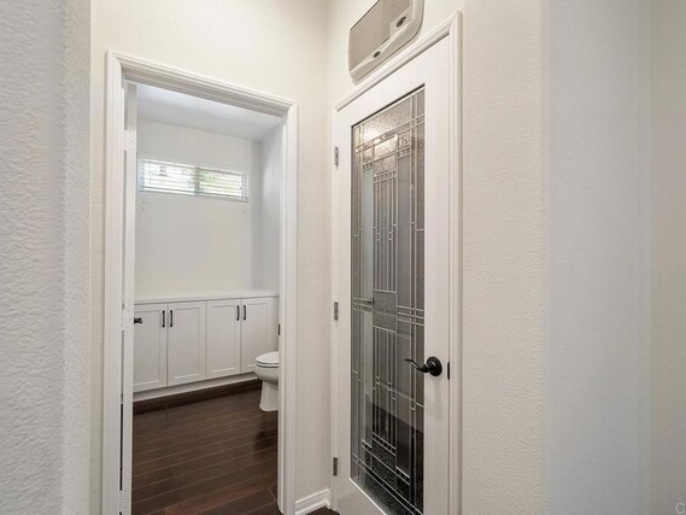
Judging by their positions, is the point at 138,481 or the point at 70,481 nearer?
the point at 70,481

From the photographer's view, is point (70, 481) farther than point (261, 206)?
No

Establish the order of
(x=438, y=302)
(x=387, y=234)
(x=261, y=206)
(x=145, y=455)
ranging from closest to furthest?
(x=438, y=302)
(x=387, y=234)
(x=145, y=455)
(x=261, y=206)

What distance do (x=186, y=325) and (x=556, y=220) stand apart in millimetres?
3233

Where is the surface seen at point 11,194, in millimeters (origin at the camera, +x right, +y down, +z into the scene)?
(-341, -64, 327)

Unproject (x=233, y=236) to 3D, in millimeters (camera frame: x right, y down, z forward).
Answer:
(-1348, -250, 3930)

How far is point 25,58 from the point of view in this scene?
33cm

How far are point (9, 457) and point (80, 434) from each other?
0.33 ft

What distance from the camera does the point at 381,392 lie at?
1538 mm

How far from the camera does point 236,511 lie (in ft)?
5.86

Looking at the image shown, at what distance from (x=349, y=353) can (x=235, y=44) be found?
170 cm

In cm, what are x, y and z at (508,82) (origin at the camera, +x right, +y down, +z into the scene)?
(48, -50, 93)

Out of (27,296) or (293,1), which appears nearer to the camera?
(27,296)

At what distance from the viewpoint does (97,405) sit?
1.32 m

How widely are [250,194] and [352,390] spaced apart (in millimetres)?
3046

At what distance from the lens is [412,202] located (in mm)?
1365

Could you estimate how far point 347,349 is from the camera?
174cm

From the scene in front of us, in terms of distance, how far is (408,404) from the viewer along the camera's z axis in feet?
4.54

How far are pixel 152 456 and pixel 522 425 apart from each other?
2.50 m

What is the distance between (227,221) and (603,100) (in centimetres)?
364

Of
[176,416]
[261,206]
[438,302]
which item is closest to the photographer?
[438,302]

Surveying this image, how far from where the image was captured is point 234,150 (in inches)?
157

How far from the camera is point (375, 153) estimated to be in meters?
1.57
